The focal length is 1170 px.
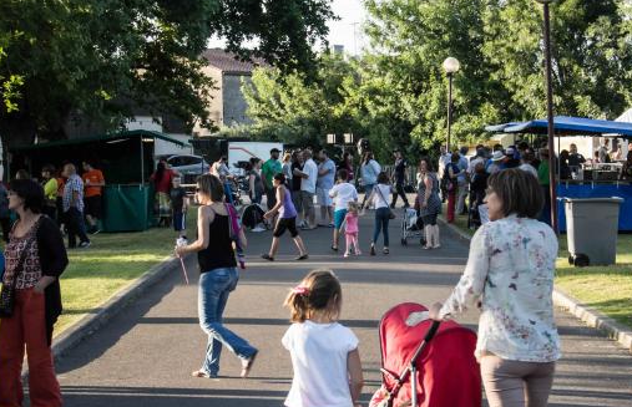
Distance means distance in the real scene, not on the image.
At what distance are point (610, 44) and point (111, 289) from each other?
41401mm

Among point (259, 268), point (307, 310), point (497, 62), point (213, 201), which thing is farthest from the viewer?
point (497, 62)

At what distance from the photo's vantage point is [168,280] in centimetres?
1831

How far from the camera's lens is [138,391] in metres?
9.77

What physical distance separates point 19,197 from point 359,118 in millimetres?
56498

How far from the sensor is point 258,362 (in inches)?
431

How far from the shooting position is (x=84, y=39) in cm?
2859

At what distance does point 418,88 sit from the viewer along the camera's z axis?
60931mm

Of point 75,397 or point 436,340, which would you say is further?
point 75,397

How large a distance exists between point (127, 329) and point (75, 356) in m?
1.69

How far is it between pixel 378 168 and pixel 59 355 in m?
13.9

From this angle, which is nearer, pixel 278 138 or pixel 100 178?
pixel 100 178

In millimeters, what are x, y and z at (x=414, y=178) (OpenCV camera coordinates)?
(4712, -1193, 55898)

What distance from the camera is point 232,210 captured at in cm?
1050

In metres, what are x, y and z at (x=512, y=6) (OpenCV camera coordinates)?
(9.14, -9.15, 53.90)

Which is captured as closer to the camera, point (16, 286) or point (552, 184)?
point (16, 286)

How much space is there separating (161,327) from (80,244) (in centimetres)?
1201

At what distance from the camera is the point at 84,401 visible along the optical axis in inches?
371

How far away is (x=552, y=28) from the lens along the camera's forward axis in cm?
5264

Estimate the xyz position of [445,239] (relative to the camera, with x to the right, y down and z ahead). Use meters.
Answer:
(2.83, 0.79, 25.45)

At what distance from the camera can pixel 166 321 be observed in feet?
45.4

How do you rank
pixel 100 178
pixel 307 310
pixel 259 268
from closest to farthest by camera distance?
pixel 307 310 → pixel 259 268 → pixel 100 178

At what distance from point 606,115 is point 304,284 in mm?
50004
